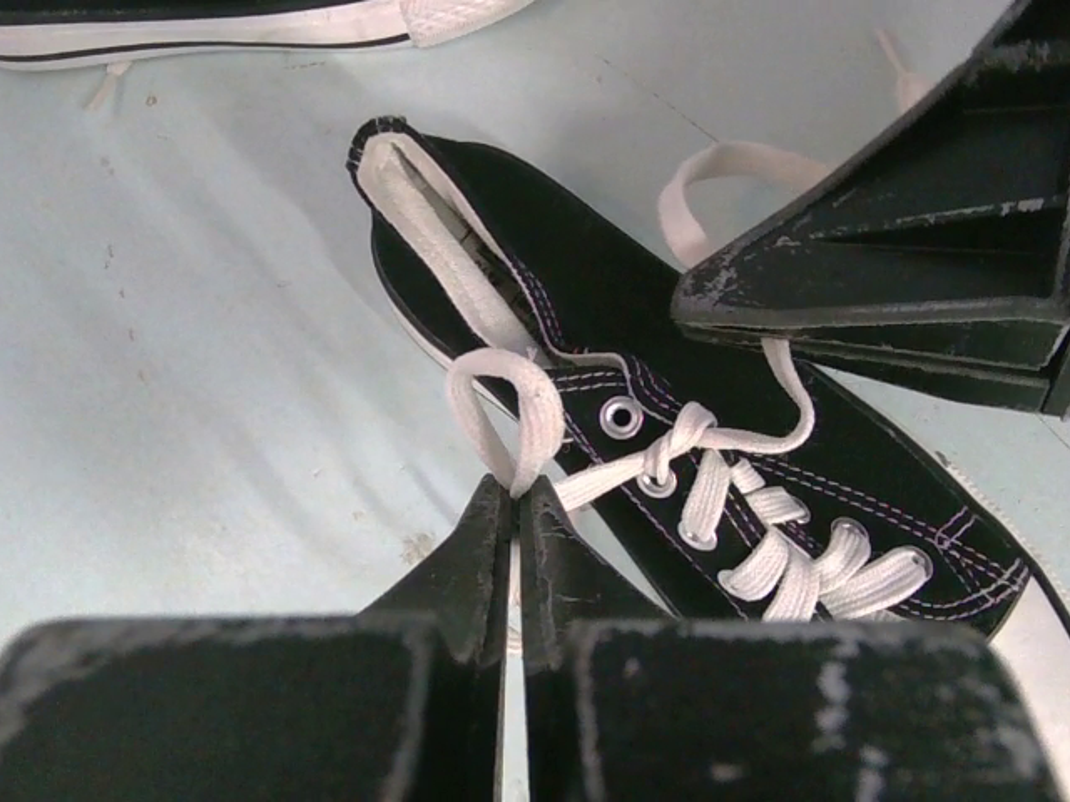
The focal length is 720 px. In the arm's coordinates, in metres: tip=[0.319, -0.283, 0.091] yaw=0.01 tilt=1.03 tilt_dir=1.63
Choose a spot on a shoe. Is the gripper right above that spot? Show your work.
Shoe: at (20, 49)
Going straight down, the gripper lands at: (545, 493)
Offset right in the image: about -0.178 m
Offset up in the image: about 0.154 m
Image right, in the arm's axes = (cos(yaw), sin(yaw)) = (cos(0.01), sin(0.01)) = (1.000, 0.010)
Image up, in the arm's axes = (-sin(yaw), cos(yaw)) = (-0.010, 1.000)
Move = offset right * image right + offset up * image up = -0.178 * (1.000, 0.010) + 0.154 * (-0.010, 1.000) = (-0.180, 0.152) m
Target = tip + move = (0.319, -0.283) + (-0.180, 0.152) = (0.139, -0.131) m
Distance to move = sqrt((-0.180)^2 + 0.152^2) = 0.236 m
Lined up (within 0.02 m)? 0.236 >= 0.02, so no
